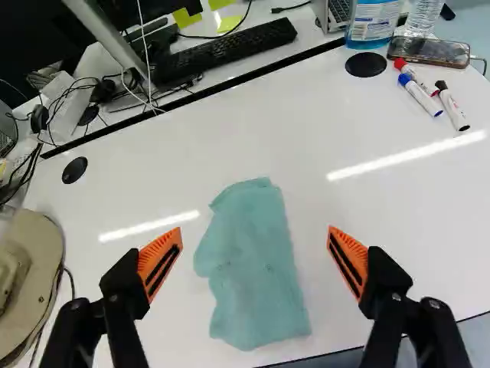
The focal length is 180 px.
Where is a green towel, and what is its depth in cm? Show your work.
Pixel: (243, 253)
Edge pixels: (228, 187), (262, 345)
Span in pixels = sqrt((262 - 228)^2 + (345 - 187)^2) = 162 px
Actual span ≈ 25.2 cm
Distance = focal length * actual span / span in pixels = 180 * 25.2 / 162 = 28.0 cm
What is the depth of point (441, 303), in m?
0.099
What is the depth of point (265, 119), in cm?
43.9
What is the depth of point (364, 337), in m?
0.244
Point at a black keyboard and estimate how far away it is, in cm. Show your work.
Pixel: (247, 42)
Edge pixels: (155, 73), (294, 27)
Span in pixels = sqrt((294 - 155)^2 + (73 - 27)^2) = 146 px
Actual span ≈ 43.2 cm
Distance = focal length * actual span / span in pixels = 180 * 43.2 / 146 = 53.3 cm
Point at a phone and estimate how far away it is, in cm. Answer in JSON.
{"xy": [441, 53], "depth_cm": 38.6}
